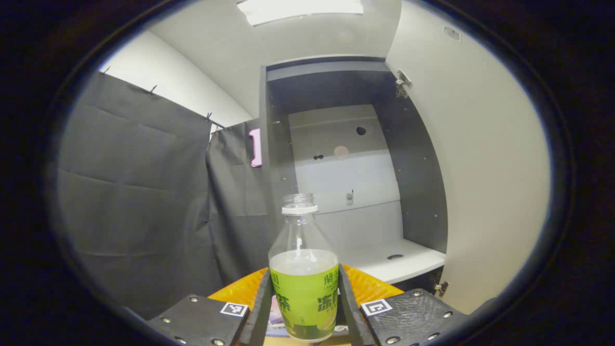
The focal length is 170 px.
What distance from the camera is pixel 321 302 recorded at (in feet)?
0.298

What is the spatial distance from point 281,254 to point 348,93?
23.24 inches

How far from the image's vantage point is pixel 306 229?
0.122m

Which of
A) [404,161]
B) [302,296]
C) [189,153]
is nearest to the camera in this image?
[302,296]

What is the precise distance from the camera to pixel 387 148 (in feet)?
1.878

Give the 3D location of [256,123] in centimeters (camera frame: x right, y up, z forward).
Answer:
(-38.2, 43.1, 116.1)

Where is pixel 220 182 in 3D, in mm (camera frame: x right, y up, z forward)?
(-556, -64, 964)

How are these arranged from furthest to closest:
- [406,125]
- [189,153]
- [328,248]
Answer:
1. [189,153]
2. [406,125]
3. [328,248]

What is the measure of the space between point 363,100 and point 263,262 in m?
1.014

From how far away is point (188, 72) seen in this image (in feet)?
4.359

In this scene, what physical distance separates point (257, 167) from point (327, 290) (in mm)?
987

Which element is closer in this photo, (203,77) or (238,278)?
(238,278)

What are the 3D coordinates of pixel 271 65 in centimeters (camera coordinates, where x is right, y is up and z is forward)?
(-9.5, 35.0, 37.0)

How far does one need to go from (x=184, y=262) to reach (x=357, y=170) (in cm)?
99.0

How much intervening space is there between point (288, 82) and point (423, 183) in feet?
1.598

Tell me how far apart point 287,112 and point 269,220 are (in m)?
0.507

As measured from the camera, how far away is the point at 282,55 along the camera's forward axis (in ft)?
5.517

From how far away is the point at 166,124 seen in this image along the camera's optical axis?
0.734 m

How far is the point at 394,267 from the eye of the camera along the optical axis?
0.979 feet

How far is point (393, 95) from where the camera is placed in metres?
0.418

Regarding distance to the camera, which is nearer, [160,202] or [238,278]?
[160,202]

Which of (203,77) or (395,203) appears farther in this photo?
(203,77)

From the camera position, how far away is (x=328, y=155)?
58.2 cm
